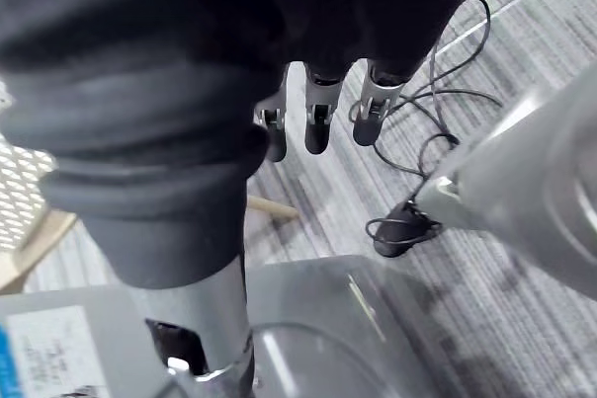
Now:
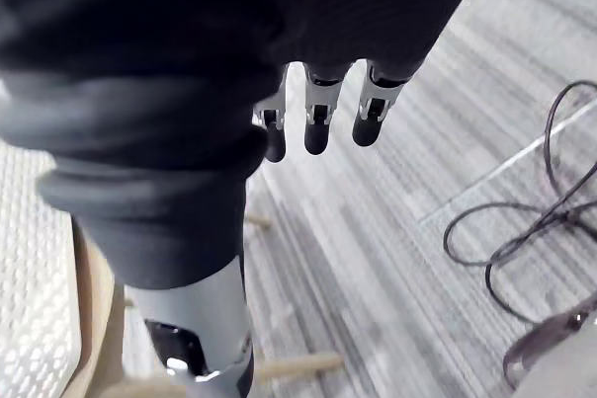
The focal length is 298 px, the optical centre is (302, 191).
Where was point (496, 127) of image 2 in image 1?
hidden
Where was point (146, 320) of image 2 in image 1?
on the gripper
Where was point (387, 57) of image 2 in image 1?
on the gripper
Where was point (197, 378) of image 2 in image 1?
on the gripper
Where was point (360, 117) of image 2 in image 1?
on the gripper
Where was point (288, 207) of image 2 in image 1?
hidden
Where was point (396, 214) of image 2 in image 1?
[354, 93]
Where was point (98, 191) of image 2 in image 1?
on the gripper
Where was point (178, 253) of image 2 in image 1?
on the gripper
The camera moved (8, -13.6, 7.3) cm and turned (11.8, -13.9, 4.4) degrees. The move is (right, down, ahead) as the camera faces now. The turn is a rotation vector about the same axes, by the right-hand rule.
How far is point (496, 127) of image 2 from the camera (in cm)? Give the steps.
Same point in image 1: hidden, so can't triangulate
Depth by eye ≈ 47.8 cm
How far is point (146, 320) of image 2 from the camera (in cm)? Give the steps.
Same point in image 1: it moves with the camera, so can't triangulate
Depth by eye ≈ 6.7 cm
